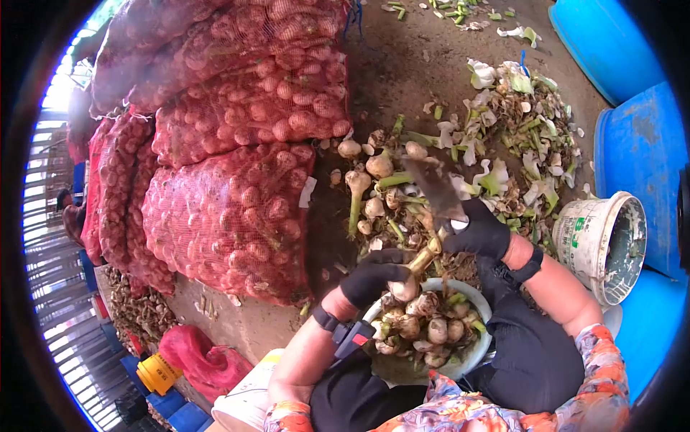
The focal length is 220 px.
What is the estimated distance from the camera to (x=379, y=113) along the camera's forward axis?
1.695 feet

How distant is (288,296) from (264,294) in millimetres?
76

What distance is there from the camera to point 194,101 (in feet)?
1.316

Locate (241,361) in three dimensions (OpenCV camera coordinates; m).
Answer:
(-0.502, 0.603, 0.684)

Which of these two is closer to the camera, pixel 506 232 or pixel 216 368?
pixel 506 232

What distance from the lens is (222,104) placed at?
1.340 feet

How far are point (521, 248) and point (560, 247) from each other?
0.337 meters

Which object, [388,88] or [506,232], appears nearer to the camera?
[506,232]

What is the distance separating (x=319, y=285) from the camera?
54.9 cm

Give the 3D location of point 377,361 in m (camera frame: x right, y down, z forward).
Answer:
(0.049, 0.392, 0.516)

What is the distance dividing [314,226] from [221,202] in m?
0.245

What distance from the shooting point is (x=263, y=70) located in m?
0.379

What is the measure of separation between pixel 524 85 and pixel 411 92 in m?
0.317

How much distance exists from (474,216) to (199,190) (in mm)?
581

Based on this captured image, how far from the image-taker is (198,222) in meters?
0.434

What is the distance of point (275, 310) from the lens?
1.996 feet

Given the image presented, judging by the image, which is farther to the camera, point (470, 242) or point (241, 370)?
point (241, 370)

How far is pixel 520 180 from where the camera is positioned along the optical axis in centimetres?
46.0

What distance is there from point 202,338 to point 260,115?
37.37 inches

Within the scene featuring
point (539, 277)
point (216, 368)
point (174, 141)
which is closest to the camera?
point (539, 277)

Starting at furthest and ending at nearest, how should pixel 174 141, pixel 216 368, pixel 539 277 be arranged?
pixel 216 368
pixel 174 141
pixel 539 277

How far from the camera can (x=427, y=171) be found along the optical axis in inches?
8.16

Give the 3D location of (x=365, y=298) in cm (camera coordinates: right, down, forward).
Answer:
(0.8, 11.4, 30.4)
